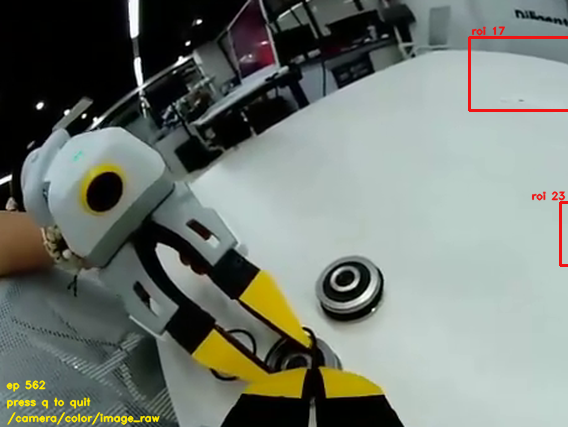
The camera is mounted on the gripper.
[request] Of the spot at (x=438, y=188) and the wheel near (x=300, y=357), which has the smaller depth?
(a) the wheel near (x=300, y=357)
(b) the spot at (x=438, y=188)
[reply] a
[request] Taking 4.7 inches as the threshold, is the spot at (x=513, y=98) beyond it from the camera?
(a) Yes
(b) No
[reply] a
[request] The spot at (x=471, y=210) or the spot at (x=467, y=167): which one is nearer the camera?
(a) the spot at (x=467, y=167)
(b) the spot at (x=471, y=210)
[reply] b
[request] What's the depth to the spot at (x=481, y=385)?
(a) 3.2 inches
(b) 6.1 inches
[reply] a
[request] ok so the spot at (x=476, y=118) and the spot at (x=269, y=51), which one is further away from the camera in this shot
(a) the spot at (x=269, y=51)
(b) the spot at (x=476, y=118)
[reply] a
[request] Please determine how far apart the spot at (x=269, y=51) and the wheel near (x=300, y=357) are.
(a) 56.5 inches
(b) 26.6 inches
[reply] b
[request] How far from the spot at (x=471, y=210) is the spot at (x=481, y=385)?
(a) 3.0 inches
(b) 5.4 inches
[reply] b
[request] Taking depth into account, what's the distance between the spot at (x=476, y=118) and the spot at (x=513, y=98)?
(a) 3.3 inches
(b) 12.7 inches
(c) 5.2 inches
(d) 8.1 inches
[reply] c
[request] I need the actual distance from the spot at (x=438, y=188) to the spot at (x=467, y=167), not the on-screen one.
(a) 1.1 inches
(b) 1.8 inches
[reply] b
